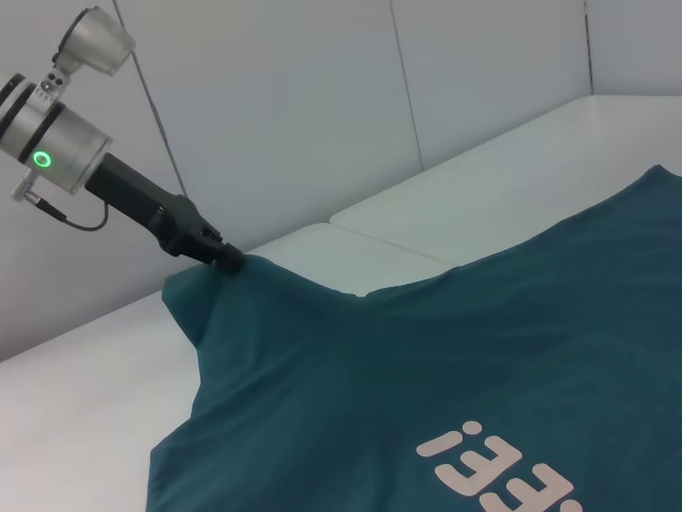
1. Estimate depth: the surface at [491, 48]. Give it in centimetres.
107.5
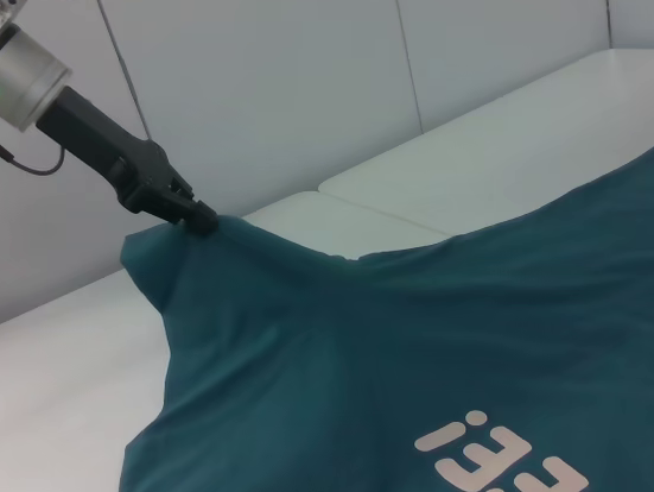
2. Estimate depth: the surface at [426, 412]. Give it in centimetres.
48.4
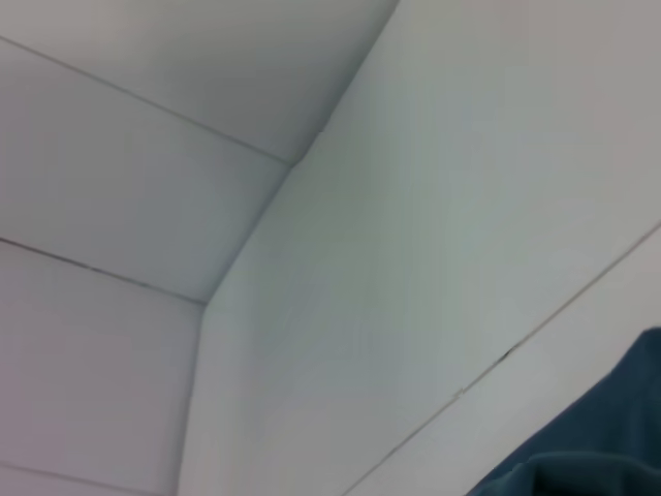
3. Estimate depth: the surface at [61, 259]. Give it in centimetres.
113.7
